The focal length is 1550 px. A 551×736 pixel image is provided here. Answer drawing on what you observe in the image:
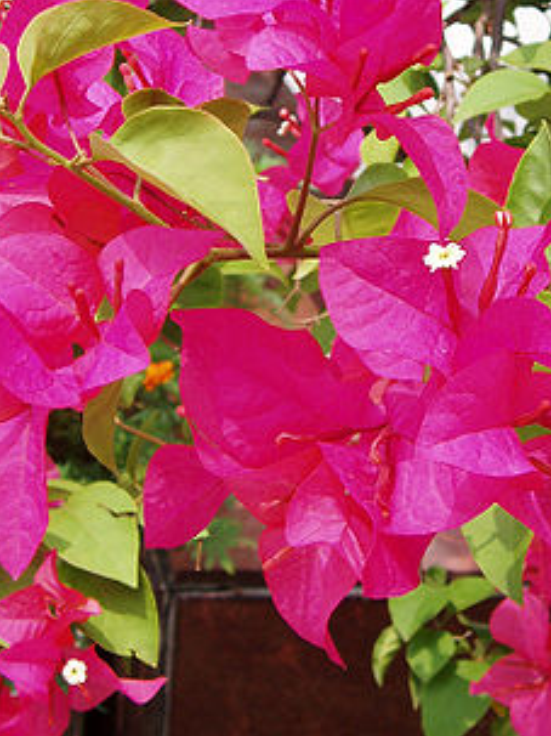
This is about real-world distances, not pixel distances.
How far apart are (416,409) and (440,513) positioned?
0.03m

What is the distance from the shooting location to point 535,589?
2.70 ft

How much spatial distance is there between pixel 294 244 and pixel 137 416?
4.16ft

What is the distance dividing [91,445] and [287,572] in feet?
0.24

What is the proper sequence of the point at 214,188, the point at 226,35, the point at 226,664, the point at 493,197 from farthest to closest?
the point at 226,664
the point at 493,197
the point at 226,35
the point at 214,188

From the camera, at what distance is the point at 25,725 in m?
0.62

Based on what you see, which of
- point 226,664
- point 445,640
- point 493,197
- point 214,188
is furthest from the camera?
point 226,664

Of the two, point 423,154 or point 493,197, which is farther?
point 493,197

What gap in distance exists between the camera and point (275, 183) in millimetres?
538

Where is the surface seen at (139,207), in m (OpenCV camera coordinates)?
(-0.04, -0.04, 0.43)

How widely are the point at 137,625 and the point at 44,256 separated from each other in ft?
0.61

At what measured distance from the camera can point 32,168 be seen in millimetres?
464

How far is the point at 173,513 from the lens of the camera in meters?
0.52

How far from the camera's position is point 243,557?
155cm

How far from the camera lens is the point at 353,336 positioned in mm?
428

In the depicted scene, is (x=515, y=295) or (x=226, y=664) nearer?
(x=515, y=295)

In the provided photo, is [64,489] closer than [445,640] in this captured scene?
Yes

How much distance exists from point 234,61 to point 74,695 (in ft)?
0.86

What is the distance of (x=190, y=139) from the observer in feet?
1.33

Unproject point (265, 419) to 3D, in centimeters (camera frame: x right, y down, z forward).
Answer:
(0, 2, 46)

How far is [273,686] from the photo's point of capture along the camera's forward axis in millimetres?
1567

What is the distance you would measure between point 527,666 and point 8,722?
0.38m

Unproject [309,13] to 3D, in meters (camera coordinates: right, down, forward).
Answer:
(0.01, -0.10, 0.45)
